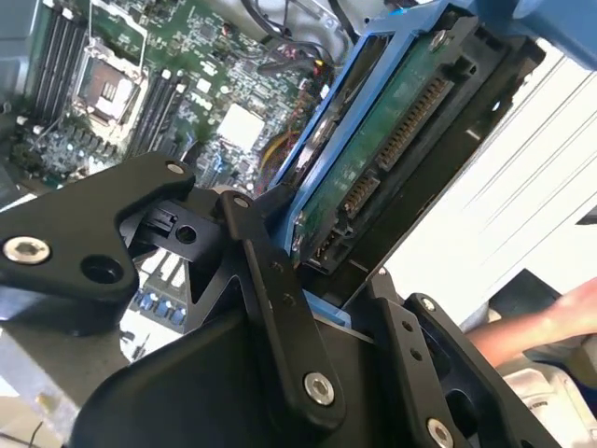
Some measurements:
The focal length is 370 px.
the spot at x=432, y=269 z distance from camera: 56.6 cm
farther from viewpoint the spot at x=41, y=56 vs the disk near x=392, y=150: The spot at x=41, y=56
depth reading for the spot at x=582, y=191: 48.8 cm
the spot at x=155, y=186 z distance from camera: 9.7 cm
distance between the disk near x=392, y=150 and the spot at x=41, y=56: 49.9 cm
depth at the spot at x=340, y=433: 6.8 cm
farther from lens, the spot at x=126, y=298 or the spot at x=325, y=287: The spot at x=325, y=287
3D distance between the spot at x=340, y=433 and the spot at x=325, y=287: 5.4 cm
